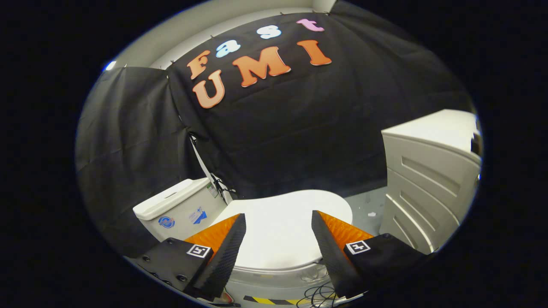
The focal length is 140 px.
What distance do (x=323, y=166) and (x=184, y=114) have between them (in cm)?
95.3

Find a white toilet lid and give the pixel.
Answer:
[280,226]

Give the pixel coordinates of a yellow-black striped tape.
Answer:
[269,300]

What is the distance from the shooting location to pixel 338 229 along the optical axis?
10.7 centimetres

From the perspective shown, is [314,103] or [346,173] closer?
[314,103]

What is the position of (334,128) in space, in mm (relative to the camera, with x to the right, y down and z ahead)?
(280, -173, 637)

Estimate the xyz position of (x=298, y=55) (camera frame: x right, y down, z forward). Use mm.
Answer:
(105, -618, 523)

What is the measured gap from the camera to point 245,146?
775mm

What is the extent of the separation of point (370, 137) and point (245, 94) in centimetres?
70.8

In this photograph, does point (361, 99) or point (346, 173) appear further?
point (346, 173)

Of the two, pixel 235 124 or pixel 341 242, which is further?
pixel 235 124

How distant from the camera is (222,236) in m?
0.10

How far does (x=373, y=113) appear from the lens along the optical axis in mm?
560

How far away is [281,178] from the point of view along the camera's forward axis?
805mm

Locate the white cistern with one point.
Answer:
[180,207]

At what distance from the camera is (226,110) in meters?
0.72

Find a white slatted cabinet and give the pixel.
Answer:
[428, 188]

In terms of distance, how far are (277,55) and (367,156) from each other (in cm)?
79.0

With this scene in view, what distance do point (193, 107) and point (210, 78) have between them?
0.25m

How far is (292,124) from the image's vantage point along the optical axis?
67.5cm

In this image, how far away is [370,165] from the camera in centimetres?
66.2
